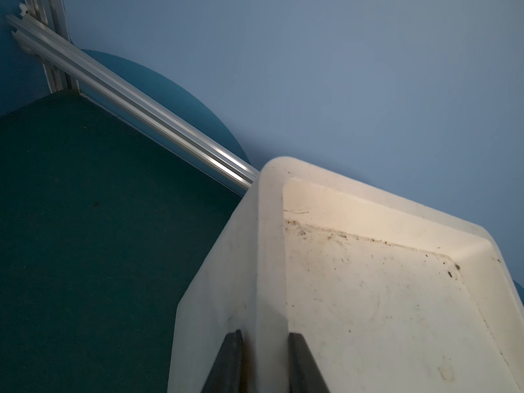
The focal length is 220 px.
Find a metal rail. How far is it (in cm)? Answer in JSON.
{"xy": [34, 36], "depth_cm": 31.8}
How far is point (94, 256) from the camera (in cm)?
29.4
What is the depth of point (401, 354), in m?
0.15
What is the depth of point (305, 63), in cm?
29.6
